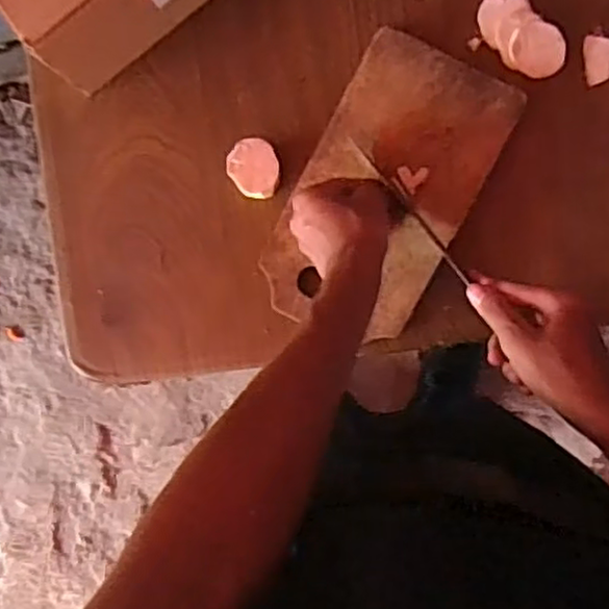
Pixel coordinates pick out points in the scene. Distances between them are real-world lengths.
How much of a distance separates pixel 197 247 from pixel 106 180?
10.2 cm

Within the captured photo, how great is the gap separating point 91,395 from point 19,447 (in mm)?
207

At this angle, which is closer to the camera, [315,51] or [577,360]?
[577,360]

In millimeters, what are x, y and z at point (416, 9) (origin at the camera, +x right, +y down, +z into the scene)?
(95, -246, 626)

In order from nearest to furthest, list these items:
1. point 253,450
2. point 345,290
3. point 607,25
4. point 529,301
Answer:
point 253,450 < point 345,290 < point 529,301 < point 607,25

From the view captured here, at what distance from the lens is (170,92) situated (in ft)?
2.105

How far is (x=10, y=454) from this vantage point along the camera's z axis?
148.2cm

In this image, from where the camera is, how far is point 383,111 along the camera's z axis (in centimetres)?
61.0

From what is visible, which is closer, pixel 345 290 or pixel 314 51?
pixel 345 290

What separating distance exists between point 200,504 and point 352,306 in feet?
0.641

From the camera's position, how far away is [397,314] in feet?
1.982

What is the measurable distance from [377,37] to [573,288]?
0.266 metres

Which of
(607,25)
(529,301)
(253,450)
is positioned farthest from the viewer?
(607,25)

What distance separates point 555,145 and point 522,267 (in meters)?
0.105

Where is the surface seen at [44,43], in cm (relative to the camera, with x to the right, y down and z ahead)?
(-19.4, -19.3, 55.6)

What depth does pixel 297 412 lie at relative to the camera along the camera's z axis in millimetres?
386

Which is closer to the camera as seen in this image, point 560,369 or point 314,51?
point 560,369

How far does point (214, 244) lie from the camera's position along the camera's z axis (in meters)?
0.638

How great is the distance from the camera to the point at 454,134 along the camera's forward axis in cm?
60.4

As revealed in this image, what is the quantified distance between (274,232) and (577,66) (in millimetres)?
284

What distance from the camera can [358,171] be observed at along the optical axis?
604 millimetres

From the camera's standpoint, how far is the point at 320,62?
0.633m

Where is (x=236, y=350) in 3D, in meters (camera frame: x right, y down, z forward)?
(-0.060, 0.042, 0.635)
